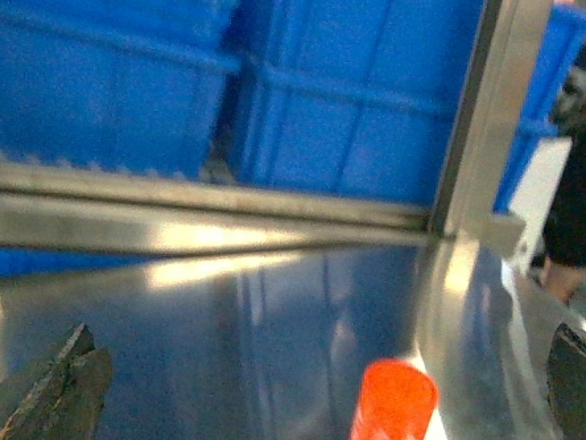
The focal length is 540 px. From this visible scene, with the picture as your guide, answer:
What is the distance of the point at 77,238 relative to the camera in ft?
1.88

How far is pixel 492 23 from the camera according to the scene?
0.63 metres

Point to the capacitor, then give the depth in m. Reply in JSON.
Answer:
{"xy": [391, 431], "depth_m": 0.323}

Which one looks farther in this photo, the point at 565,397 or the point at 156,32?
the point at 156,32

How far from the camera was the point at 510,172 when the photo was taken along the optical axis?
826 mm

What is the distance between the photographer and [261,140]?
2.212ft

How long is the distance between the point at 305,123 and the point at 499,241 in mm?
388

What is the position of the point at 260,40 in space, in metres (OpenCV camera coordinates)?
(-0.041, -0.220, 0.652)

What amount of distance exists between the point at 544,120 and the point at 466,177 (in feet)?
0.66

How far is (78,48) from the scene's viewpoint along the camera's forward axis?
60.4 centimetres

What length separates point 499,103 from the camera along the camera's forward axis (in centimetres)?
67.1

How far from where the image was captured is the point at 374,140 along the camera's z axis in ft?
2.39

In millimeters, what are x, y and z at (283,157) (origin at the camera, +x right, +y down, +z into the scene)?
(-14, -82, 700)

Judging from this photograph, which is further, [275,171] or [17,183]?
[275,171]

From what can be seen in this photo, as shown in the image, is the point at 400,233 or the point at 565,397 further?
the point at 400,233

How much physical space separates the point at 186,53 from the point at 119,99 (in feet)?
0.33

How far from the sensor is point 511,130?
0.69 m

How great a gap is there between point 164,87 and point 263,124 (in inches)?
5.17
